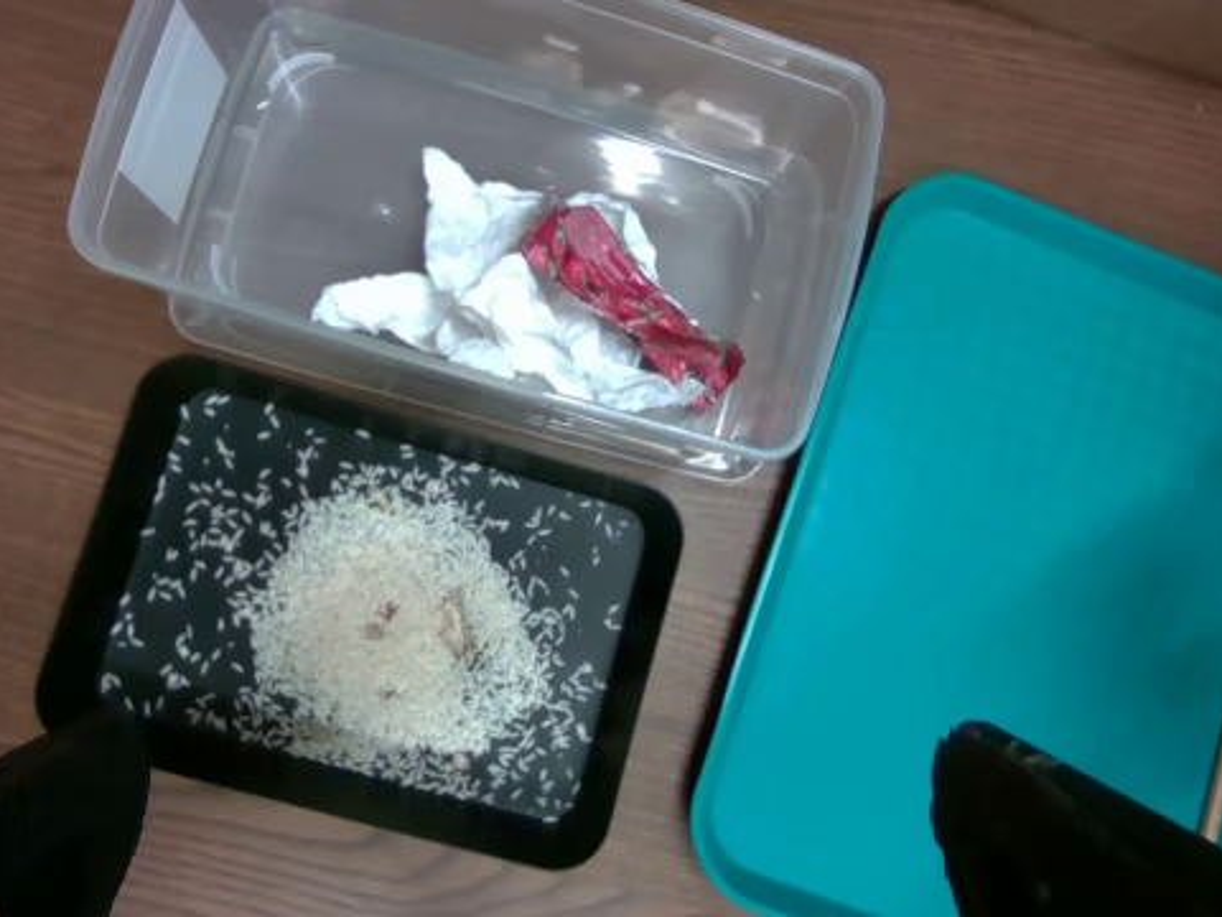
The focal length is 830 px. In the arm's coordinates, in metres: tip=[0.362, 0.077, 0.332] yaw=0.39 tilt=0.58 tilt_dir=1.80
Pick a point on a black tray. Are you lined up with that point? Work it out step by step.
Black tray: at (551, 841)
Going straight down, the gripper lands at: (470, 597)
Error right in the picture ≈ 0.043 m
Error up in the picture ≈ -0.121 m
Picture right, in the arm's axes = (cos(yaw), sin(yaw)) = (cos(0.39), sin(0.39)) = (0.925, 0.380)
Picture up, in the arm's axes = (-sin(yaw), cos(yaw)) = (-0.380, 0.925)
Move = error right × picture right + error up × picture up = 0.043 × (0.925, 0.380) + (-0.121) × (-0.380, 0.925) = (0.086, -0.096) m
Goal = tip + move = (0.362, 0.077) + (0.086, -0.096) = (0.448, -0.019) m
Length of the move = √(0.086² + (-0.096)²) = 0.129 m
Lined up (within 0.02 m)? 0.129 ≥ 0.02, so no
